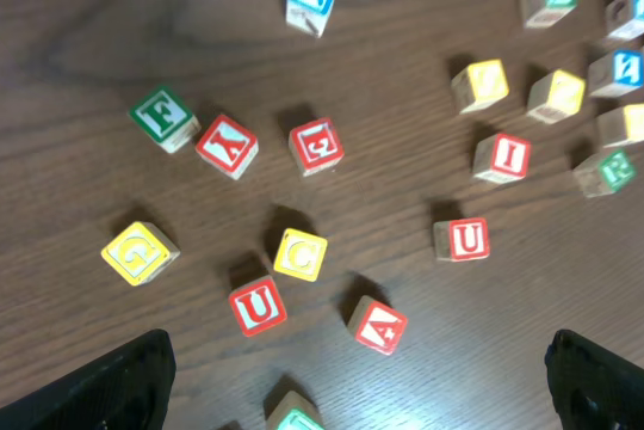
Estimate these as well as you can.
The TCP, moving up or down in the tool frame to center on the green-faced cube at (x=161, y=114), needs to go 21 mm up.
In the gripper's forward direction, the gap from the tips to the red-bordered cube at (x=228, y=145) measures 182 mm.
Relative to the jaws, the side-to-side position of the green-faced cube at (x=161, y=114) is 127 mm to the left.
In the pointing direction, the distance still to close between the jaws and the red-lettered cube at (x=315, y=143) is 195 mm.
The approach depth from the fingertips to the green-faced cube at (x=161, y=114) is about 184 mm.
